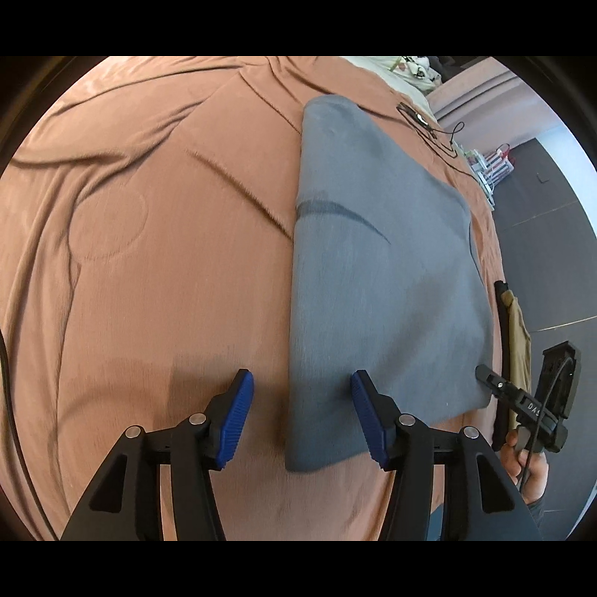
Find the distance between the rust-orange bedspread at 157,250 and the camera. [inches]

4 inches

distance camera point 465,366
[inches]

8 inches

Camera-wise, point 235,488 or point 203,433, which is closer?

point 203,433

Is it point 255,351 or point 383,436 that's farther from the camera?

point 255,351

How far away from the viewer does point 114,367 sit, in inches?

3 inches

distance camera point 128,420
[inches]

3 inches

